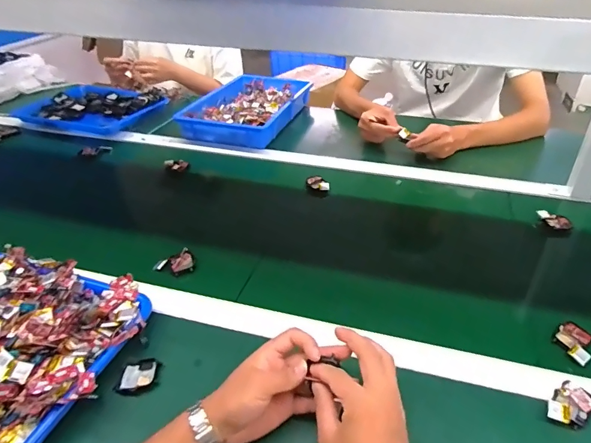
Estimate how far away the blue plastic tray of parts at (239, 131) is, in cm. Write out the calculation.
Opposite edges: (172, 118), (310, 85)
Real span ≈ 39.5 cm
Span in the image = √((310 − 172)² + (118 − 85)²) = 142 px
Focal length ≈ 400 px
Depth = focal length × real span ÷ span in the image = 400 × 39.5 ÷ 142 = 111.3 cm
